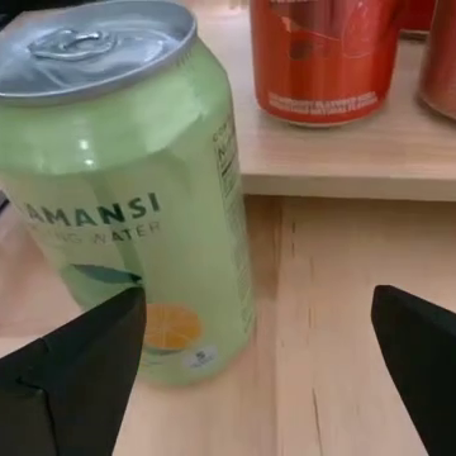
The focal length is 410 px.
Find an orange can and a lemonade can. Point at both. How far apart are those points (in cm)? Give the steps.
Orange can: at (324, 39), depth ~ 15.6 cm
Lemonade can: at (105, 137), depth ~ 8.5 cm
Difference in the image plane ~ 8.2 cm
Depth difference = 15.6 - 8.5 = 7.1 cm
Straight-line distance = sqrt(difference in the image plane**2 + depth difference**2) = sqrt(8.2**2 + 7.1**2) = 10.8 cm
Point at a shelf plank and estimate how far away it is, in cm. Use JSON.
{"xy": [400, 156], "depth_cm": 17.6}
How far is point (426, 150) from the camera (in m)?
0.177
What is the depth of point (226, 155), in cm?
10.7
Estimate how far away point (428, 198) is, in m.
0.169
